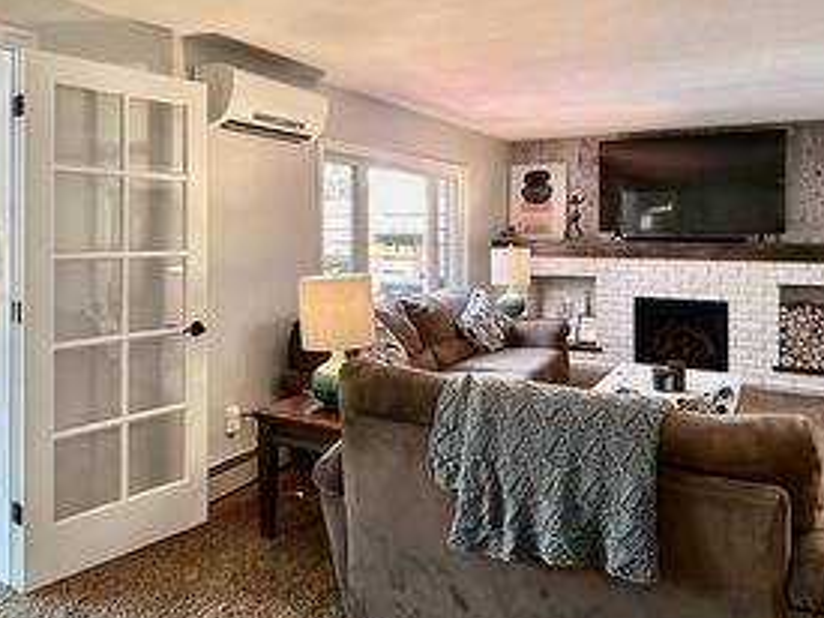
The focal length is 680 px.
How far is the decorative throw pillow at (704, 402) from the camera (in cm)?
326.2
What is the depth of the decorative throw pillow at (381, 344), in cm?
365.5
